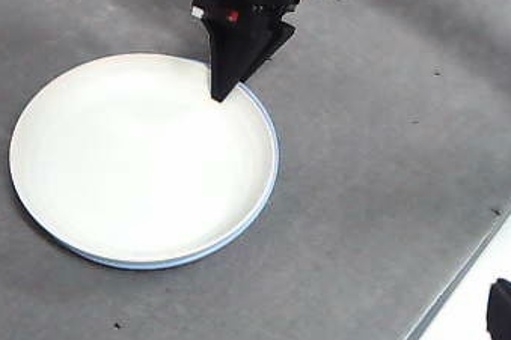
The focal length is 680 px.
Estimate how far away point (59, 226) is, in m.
0.512
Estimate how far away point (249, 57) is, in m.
0.571
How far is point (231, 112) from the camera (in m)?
0.598
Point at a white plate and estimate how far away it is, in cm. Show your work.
Location: (143, 173)
Endpoints: (9, 161), (278, 161)
Size in the image = 278 - 9 = 269 px
Real size ≈ 21.3 cm
Distance = focal length * real size / size in the image = 680 * 21.3 / 269 = 53.8 cm
